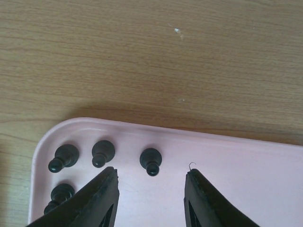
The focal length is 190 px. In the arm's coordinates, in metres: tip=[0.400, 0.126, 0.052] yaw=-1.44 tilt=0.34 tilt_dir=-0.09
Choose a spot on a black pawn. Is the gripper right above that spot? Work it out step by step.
Black pawn: pixel (151, 161)
Where the gripper would land: (151, 165)
Offset right in the image ≈ 0.001 m
Offset up in the image ≈ 0.000 m
Image right, in the arm's axes = (cos(yaw), sin(yaw)) = (cos(-1.44), sin(-1.44)) = (0.130, -0.991)
Image up, in the arm's axes = (-sin(yaw), cos(yaw)) = (0.991, 0.130)
Move = offset right * image right + offset up * image up = 0.001 * (0.130, -0.991) + 0.000 * (0.991, 0.130) = (0.000, -0.001) m
Target = tip + move = (0.400, 0.126) + (0.000, -0.001) = (0.400, 0.125) m
Length of the move = sqrt(0.000^2 + (-0.001)^2) = 0.001 m
Lined up (within 0.02 m)? 0.001 < 0.02, so yes
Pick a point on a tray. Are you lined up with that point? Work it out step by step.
Tray: pixel (246, 180)
Where the gripper would land: (151, 165)
Offset right in the image ≈ 0.075 m
Offset up in the image ≈ -0.023 m
Image right, in the arm's axes = (cos(yaw), sin(yaw)) = (cos(-1.44), sin(-1.44)) = (0.130, -0.991)
Image up, in the arm's axes = (-sin(yaw), cos(yaw)) = (0.991, 0.130)
Move = offset right * image right + offset up * image up = 0.075 * (0.130, -0.991) + (-0.023) * (0.991, 0.130) = (-0.013, -0.077) m
Target = tip + move = (0.400, 0.126) + (-0.013, -0.077) = (0.387, 0.049) m
Length of the move = sqrt((-0.013)^2 + (-0.077)^2) = 0.078 m
Lined up (within 0.02 m)? 0.078 >= 0.02, so no
